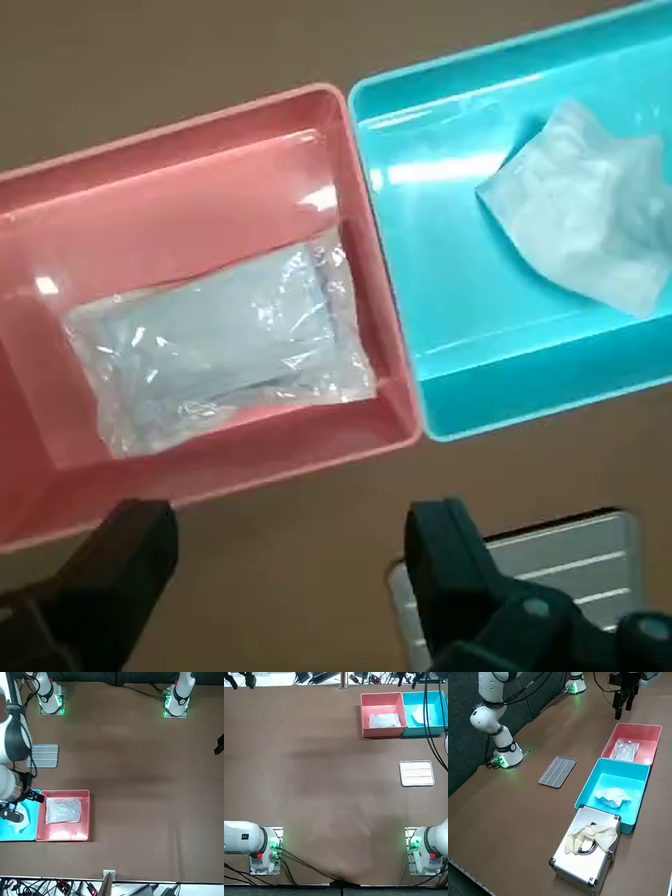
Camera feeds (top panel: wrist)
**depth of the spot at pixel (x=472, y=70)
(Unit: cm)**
39.0

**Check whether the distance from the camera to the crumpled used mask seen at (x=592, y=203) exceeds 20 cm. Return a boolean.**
True

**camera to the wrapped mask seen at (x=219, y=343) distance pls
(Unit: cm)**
42.3

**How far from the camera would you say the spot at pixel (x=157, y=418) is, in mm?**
441

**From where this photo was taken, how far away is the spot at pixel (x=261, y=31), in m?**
0.393

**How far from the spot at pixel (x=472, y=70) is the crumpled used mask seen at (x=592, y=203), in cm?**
13.7

